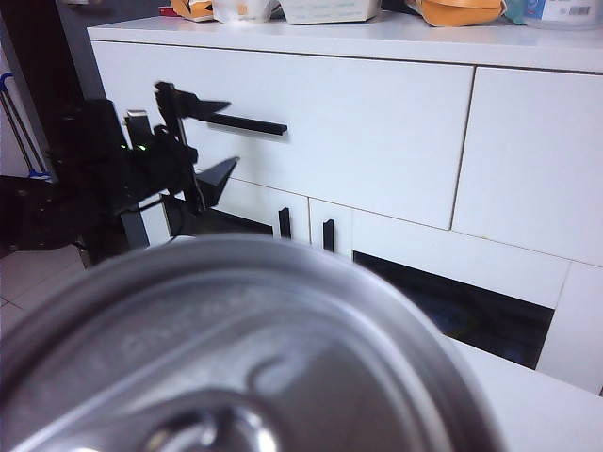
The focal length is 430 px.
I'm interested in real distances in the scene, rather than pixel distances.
> I'm wondering how far point x=233, y=176 is from point x=68, y=85.
About 125.3 centimeters.
> I'm wondering how far point x=456, y=63 is from point x=442, y=282.
About 27.1 centimeters.
> I'm wondering how far point x=531, y=302 is from point x=465, y=190.
About 15.7 centimeters.
> How far is point x=442, y=282 from me, looking through this camera?
Close to 55.9 centimeters.
> From this vantage point, how far off is point x=531, y=302?
50.4 centimeters, roughly.
> Compute the depth of point x=322, y=228 in camera coordinates.
62.1 centimeters.
